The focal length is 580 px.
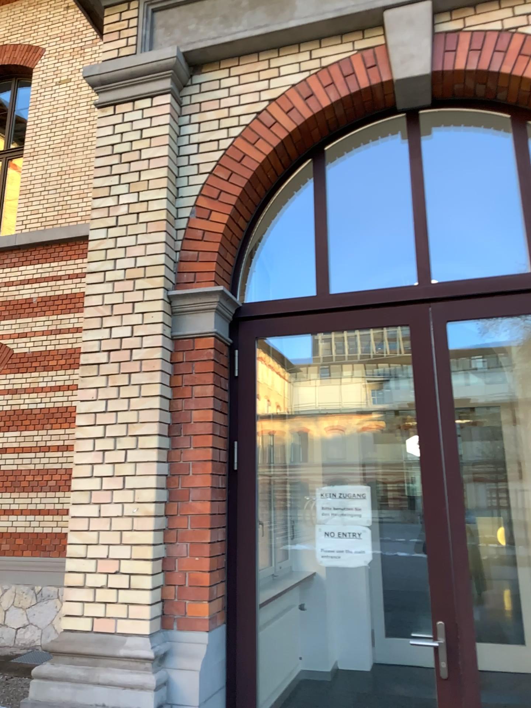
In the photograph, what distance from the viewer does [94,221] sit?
11.8ft

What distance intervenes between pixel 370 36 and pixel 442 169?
1178 millimetres

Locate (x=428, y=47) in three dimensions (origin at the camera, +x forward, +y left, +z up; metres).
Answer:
(3.34, -0.94, 1.71)

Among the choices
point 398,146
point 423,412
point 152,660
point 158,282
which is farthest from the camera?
point 398,146

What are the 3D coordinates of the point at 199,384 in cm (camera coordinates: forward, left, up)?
(326, 36, -21)

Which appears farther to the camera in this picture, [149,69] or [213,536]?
[149,69]

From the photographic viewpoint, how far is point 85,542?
10.1 feet

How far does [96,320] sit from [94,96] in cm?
154

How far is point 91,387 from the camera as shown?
3293mm

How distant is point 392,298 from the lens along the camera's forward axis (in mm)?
3297

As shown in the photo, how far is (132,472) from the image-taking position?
10.2ft

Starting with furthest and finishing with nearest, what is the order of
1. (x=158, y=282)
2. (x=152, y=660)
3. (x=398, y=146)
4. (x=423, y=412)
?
(x=398, y=146), (x=158, y=282), (x=423, y=412), (x=152, y=660)

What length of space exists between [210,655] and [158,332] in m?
1.70

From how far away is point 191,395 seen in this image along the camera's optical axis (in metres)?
3.23

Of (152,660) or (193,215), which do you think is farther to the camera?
(193,215)

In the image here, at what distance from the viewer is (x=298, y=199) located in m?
3.68

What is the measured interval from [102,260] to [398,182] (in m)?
2.13

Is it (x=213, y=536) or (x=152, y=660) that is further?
(x=213, y=536)

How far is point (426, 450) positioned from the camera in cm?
306

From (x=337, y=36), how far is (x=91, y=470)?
2.94 m

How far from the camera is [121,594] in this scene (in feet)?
9.68

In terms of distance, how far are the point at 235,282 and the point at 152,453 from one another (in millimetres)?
1214

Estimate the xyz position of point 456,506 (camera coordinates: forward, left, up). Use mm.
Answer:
(2988, -981, -816)
